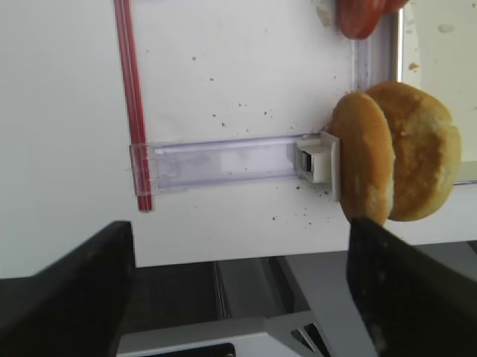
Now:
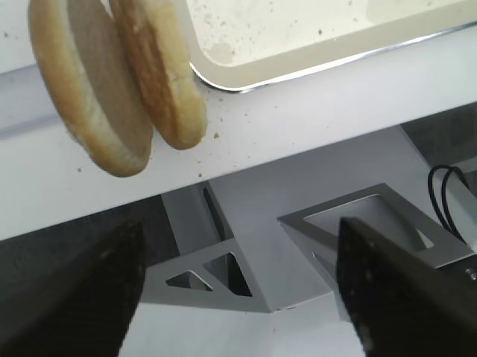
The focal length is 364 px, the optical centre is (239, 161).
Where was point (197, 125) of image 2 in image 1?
[438, 206]
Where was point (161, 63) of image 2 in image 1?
[436, 161]
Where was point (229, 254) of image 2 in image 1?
[311, 325]
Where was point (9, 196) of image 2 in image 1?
[217, 229]
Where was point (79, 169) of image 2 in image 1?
[273, 218]
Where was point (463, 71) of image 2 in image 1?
out of view
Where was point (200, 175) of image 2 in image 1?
hidden
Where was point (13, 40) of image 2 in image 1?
[270, 118]
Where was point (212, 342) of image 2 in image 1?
out of view
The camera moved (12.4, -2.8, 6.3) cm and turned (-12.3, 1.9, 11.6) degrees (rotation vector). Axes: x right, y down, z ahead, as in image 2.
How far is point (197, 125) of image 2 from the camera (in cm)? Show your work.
In image 1: (438, 206)
Lens distortion: small
Without the rotation = (438, 206) rotated by (12.3, -1.9, -11.6) degrees = (421, 89)
Shift in x = 421 - 197 = 224 px
Pixels from centre = 421 - 239 = 182 px
Depth = (focal length * move right - pixels from centre * move ahead) / shift = (364 * 12.4 - 182 * 6.3) / 224 = (4513.6 - 1146.6) / 224 = 3367 / 224 = 15.0 cm
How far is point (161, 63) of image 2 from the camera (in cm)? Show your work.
In image 1: (436, 161)
Lens distortion: small
Without the rotation = (436, 161) rotated by (12.3, -1.9, -11.6) degrees = (415, 43)
Shift in x = 415 - 161 = 254 px
Pixels from centre = 415 - 239 = 176 px
Depth = (focal length * move right - pixels from centre * move ahead) / shift = (364 * 12.4 - 176 * 6.3) / 254 = (4513.6 - 1108.8) / 254 = 3404.8 / 254 = 13.4 cm
